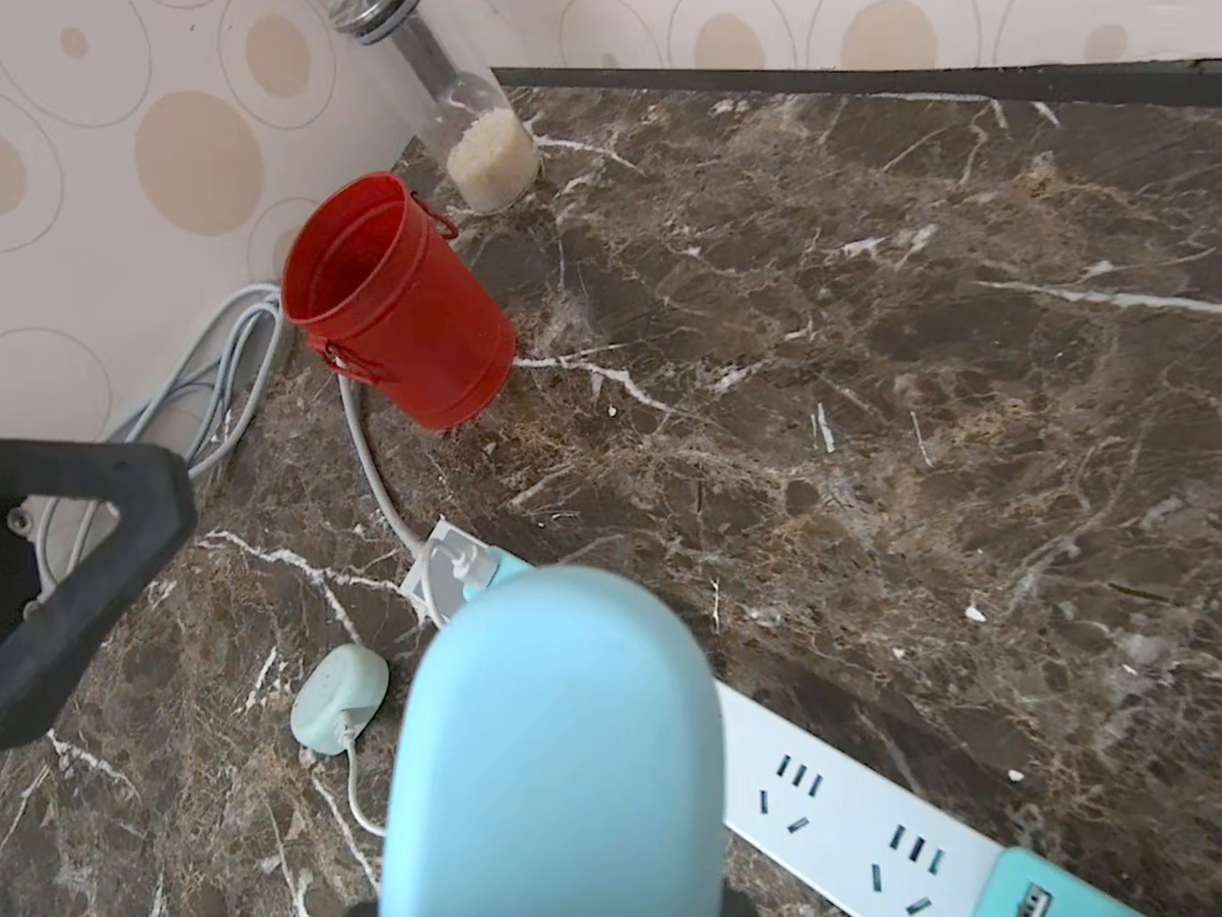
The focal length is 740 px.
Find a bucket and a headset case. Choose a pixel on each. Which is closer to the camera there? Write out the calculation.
Bucket: at (397, 303), depth ≈ 40.6 cm
Headset case: at (552, 853), depth ≈ 8.1 cm
Depths: 8.1 < 40.6
Closer: headset case
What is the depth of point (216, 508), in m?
0.584
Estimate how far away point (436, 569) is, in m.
0.397
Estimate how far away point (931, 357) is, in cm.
34.1
